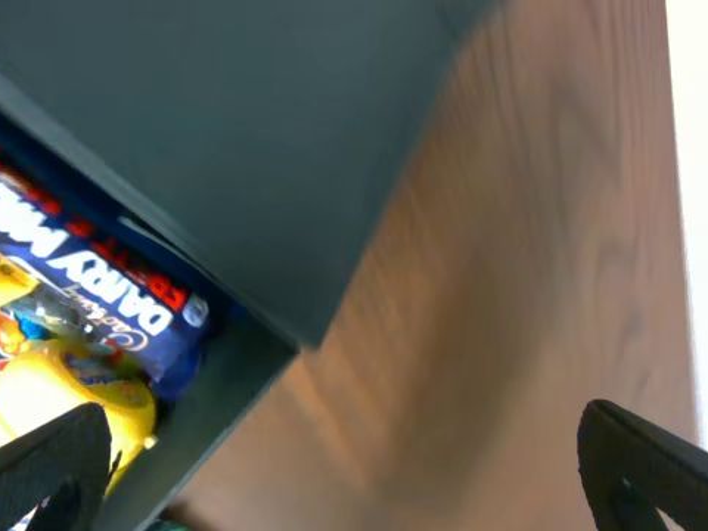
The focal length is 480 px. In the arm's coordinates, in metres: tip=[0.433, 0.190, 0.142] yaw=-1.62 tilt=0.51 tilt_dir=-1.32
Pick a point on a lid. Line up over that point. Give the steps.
Lid: pixel (208, 120)
Going straight down, the gripper lands at: (204, 280)
Error right in the picture ~ 0.006 m
Error up in the picture ~ 0.061 m
Picture right, in the arm's axes = (cos(yaw), sin(yaw)) = (cos(-1.62), sin(-1.62)) = (-0.049, -0.999)
Picture up, in the arm's axes = (-sin(yaw), cos(yaw)) = (0.999, -0.049)
Move = error right * picture right + error up * picture up = 0.006 * (-0.049, -0.999) + 0.061 * (0.999, -0.049) = (0.061, -0.009) m
Goal = tip + move = (0.433, 0.190) + (0.061, -0.009) = (0.494, 0.181) m
Length of the move = sqrt(0.061**2 + (-0.009)**2) = 0.062 m
Lined up to begin with (within 0.02 m)? 0.062 >= 0.02, so no
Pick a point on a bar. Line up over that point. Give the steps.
Bar: pixel (44, 252)
Going straight down, the gripper lands at: (204, 280)
Error right in the picture ~ -0.052 m
Error up in the picture ~ 0.020 m
Picture right, in the arm's axes = (cos(yaw), sin(yaw)) = (cos(-1.62), sin(-1.62)) = (-0.049, -0.999)
Picture up, in the arm's axes = (-sin(yaw), cos(yaw)) = (0.999, -0.049)
Move = error right * picture right + error up * picture up = -0.052 * (-0.049, -0.999) + 0.020 * (0.999, -0.049) = (0.023, 0.051) m
Goal = tip + move = (0.433, 0.190) + (0.023, 0.051) = (0.456, 0.241) m
Length of the move = sqrt(0.023**2 + 0.051**2) = 0.056 m
Lined up to begin with (within 0.02 m)? 0.056 >= 0.02, so no
